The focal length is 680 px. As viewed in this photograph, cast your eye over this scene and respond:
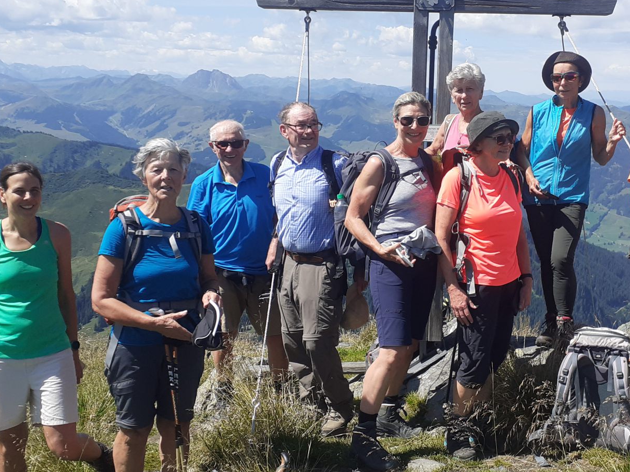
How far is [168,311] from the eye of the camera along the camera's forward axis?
4.70m

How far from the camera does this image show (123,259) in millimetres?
4644

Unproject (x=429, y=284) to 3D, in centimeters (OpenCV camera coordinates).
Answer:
(91, 38, 529)

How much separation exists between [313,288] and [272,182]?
3.89 ft

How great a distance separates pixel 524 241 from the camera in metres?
5.31

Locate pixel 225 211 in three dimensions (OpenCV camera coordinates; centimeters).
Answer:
(-79, -23, 625)

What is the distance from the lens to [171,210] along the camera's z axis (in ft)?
15.7

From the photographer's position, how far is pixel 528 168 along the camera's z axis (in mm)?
6104

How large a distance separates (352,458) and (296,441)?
1.58 feet

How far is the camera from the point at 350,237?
17.7 feet

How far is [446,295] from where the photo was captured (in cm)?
720

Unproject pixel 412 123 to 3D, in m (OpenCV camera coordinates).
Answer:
(0.75, -0.87, 5.17)

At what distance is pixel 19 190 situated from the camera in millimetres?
4802

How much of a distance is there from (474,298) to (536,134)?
202 cm

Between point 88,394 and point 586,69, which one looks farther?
point 88,394

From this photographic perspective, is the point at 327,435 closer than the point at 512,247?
No

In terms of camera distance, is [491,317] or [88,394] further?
[88,394]

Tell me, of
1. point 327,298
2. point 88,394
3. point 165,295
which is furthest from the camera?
point 88,394

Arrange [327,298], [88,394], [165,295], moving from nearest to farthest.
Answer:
[165,295] < [327,298] < [88,394]

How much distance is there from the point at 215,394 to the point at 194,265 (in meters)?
2.45

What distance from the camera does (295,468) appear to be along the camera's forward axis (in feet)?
17.3

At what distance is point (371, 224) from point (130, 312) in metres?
1.83

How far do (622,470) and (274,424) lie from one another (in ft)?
8.79
